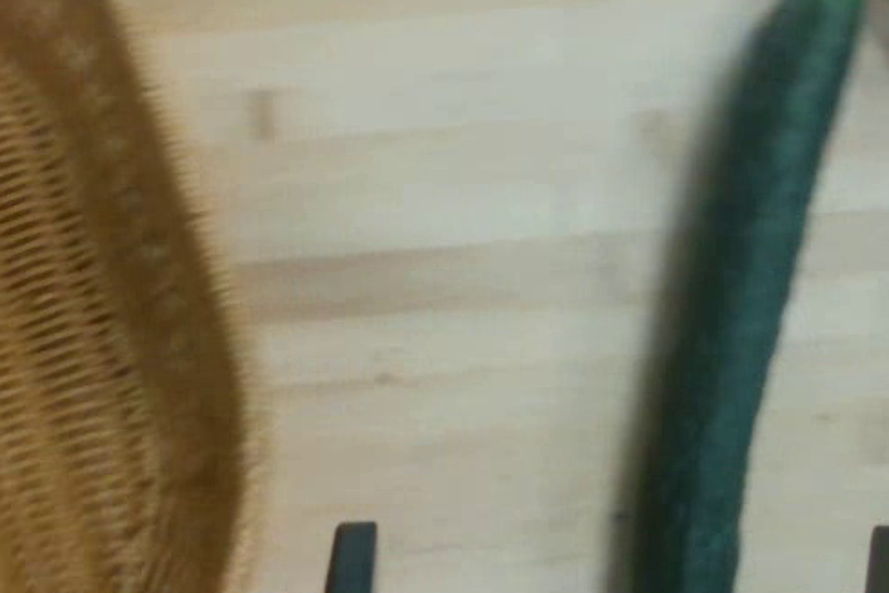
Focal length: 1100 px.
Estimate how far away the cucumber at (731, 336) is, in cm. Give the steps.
True size ≈ 3.5 cm
Edges: (677, 325), (775, 346)
Apparent size = √((775 − 677)² + (346 − 325)²) = 100 px
Distance from the camera = focal length × true size / apparent size = 1100 × 3.5 / 100 = 38.5 cm
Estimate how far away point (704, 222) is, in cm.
41.6
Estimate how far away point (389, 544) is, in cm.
39.2
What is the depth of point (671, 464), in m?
0.388
